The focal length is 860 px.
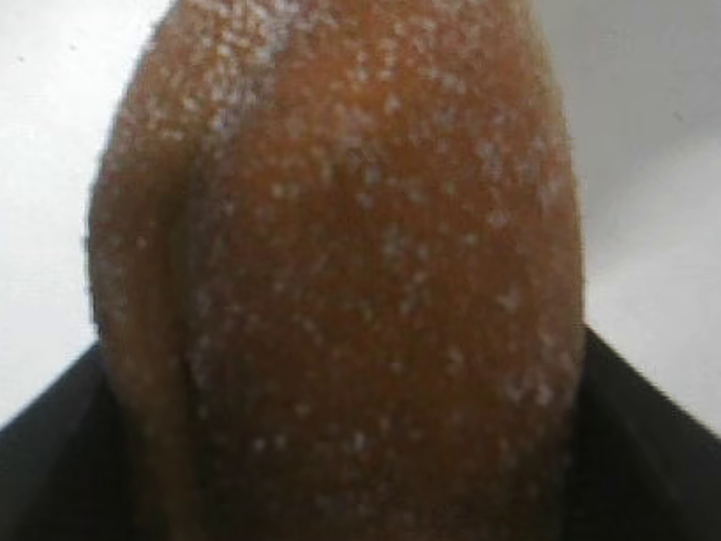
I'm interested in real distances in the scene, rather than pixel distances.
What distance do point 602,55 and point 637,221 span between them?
0.04 metres

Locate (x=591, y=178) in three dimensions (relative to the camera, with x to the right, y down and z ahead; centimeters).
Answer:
(4.8, -1.9, 17.9)

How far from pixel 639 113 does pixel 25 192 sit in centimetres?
13.2

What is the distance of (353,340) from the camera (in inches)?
3.23

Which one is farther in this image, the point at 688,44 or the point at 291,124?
the point at 688,44

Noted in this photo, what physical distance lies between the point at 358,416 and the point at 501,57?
0.130ft

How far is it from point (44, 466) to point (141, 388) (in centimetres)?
1.4

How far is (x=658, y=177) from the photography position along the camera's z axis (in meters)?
0.18

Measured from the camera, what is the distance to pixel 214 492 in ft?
0.30

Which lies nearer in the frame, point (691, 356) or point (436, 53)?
point (436, 53)

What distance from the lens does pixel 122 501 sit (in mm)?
93

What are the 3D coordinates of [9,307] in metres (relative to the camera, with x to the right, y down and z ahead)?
(-0.083, 0.009, 0.206)

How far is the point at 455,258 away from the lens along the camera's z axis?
0.08 m

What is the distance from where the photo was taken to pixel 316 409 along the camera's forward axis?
8.3 cm

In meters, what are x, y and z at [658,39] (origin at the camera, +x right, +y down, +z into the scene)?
(0.057, -0.044, 0.164)

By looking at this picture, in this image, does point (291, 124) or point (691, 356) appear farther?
point (691, 356)

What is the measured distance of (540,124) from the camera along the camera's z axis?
92 millimetres

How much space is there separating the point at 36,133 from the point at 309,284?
125 millimetres

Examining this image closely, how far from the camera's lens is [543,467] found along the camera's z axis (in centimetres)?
9.3

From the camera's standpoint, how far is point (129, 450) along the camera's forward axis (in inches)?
3.68
